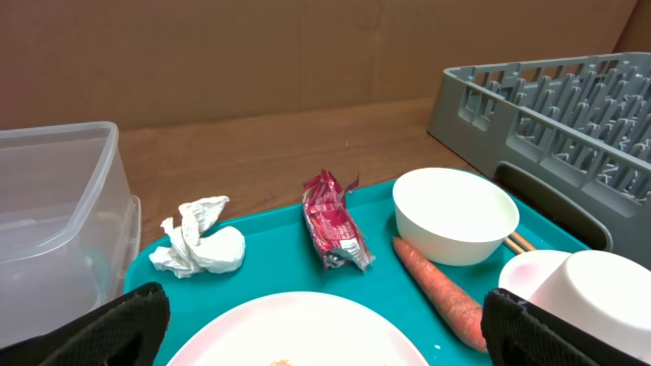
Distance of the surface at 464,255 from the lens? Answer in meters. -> approx. 0.296m
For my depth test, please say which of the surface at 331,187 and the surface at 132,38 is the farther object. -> the surface at 132,38
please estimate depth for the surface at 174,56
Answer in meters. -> approx. 0.519m
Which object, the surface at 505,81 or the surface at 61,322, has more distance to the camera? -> the surface at 505,81
